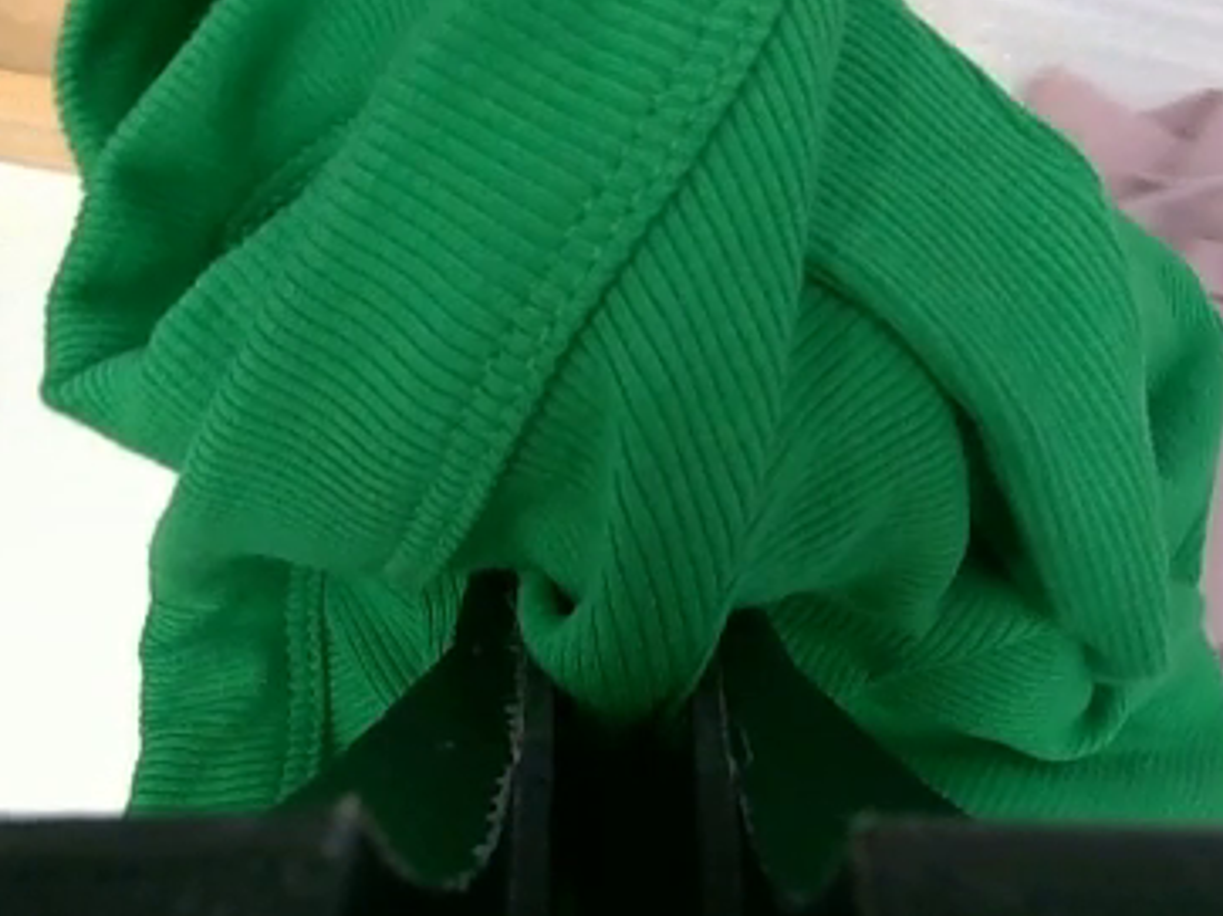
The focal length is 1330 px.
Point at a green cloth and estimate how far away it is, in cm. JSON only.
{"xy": [552, 228], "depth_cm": 9.8}
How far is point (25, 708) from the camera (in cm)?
46.5
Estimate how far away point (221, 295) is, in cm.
11.7
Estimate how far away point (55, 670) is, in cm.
46.8
